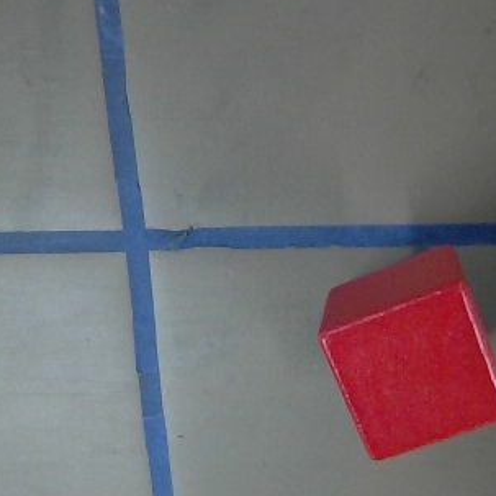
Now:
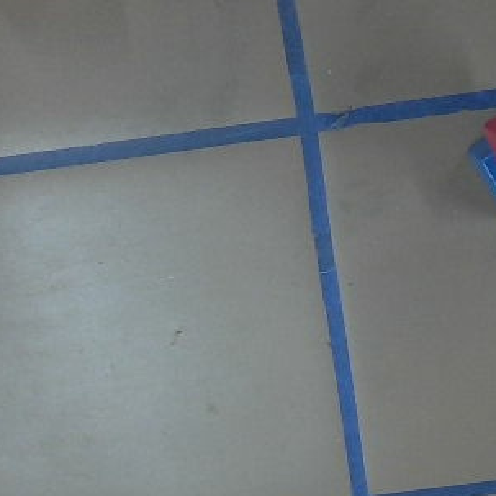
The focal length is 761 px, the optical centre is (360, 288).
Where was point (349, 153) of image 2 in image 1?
[186, 281]
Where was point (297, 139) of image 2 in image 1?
[122, 257]
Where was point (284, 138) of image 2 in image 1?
[105, 253]
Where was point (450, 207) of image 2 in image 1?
[311, 360]
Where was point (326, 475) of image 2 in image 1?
out of view
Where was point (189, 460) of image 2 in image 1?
out of view
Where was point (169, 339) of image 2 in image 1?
out of view
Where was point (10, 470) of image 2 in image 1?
out of view
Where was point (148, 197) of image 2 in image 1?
out of view
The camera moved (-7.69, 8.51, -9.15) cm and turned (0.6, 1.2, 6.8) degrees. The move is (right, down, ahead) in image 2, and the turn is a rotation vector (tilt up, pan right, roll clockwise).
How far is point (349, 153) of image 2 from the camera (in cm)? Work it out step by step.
In image 1: (186, 281)
Lens distortion: small
Without the rotation = (186, 281) rotated by (-0.6, -1.2, -6.8) degrees = (170, 311)
Disparity in x = 170 - 349 = -179 px
Pixels from centre = 170 - 360 = -190 px
Depth = (focal length * move right - pixels from centre * move ahead) / disparity = (761 * (-7.69) - (-190) * (-9.15)) / (-179) = (-5852.09 - 1738.5) / (-179) = -7590.59 / (-179) = 42.4 cm
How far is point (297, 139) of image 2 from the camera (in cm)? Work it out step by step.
In image 1: (122, 257)
Lens distortion: small
Without the rotation = (122, 257) rotated by (-0.6, -1.2, -6.8) degrees = (103, 294)
Disparity in x = 103 - 297 = -194 px
Pixels from centre = 103 - 360 = -257 px
Depth = (focal length * move right - pixels from centre * move ahead) / disparity = (761 * (-7.69) - (-257) * (-9.15)) / (-194) = (-5852.09 - 2351.55) / (-194) = -8203.64 / (-194) = 42.3 cm
